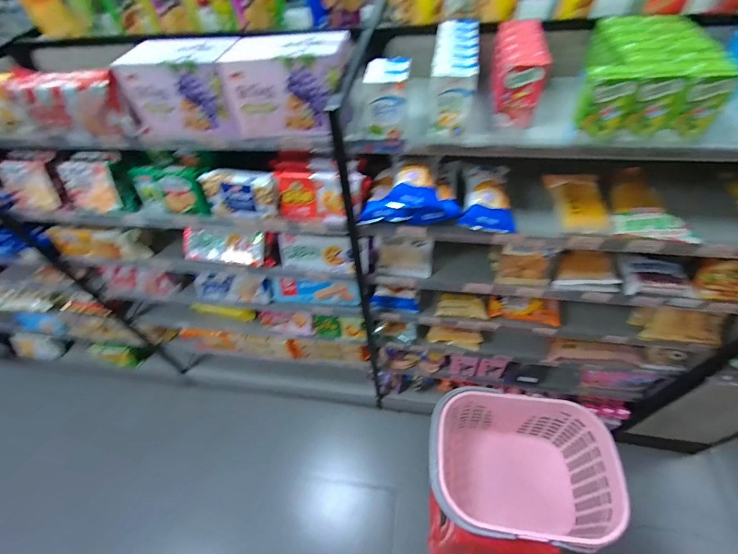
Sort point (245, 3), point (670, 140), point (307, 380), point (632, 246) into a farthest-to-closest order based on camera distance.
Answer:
point (307, 380) > point (245, 3) > point (632, 246) > point (670, 140)

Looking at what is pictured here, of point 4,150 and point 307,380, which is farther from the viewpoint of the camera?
point 307,380

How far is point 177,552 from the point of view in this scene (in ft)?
6.113

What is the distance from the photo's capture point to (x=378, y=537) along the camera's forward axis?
4.578ft

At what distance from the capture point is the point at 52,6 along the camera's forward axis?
0.905 meters

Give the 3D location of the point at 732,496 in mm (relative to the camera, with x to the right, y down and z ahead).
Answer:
(1417, 854, 1414)

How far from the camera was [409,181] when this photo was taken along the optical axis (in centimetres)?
68.2

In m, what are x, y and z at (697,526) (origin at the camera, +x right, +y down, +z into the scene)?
(1.353, 1.026, 1.496)

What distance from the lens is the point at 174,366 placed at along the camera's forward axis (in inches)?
63.82

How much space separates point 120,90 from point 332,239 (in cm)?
50.2

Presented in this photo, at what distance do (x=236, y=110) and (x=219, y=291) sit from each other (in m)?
0.577

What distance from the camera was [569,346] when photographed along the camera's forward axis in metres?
1.067

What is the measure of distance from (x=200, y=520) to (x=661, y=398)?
7.066ft

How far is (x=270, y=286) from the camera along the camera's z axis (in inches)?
42.51

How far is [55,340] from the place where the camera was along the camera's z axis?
1.596 m

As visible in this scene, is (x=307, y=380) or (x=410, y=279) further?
(x=307, y=380)

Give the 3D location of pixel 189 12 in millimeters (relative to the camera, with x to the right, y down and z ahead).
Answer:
(-454, -669, 918)

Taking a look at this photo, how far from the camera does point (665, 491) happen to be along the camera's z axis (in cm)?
163.3

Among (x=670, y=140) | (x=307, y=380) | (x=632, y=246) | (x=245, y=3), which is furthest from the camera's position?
(x=307, y=380)

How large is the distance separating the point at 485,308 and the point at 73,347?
176.3 centimetres

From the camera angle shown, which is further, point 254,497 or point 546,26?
point 254,497

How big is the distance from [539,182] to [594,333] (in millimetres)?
483

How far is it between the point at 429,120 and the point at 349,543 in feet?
5.286
